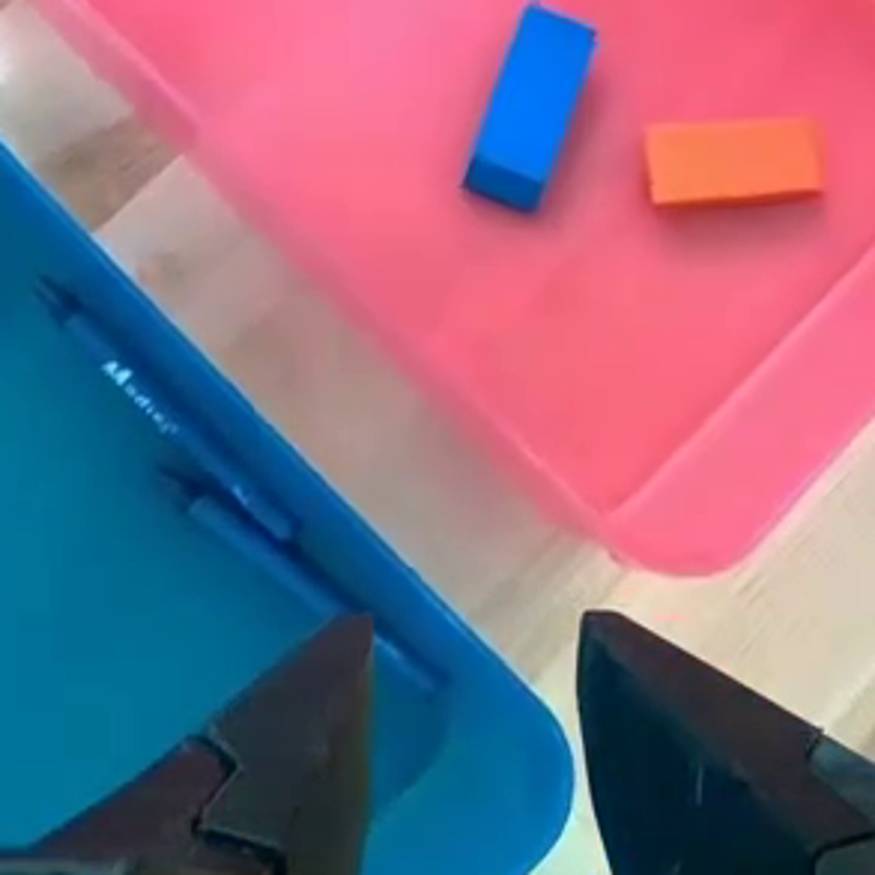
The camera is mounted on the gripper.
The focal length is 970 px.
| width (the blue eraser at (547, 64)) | 2.0 centimetres |
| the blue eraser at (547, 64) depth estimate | 24.4 centimetres |
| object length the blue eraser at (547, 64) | 5.0 centimetres |
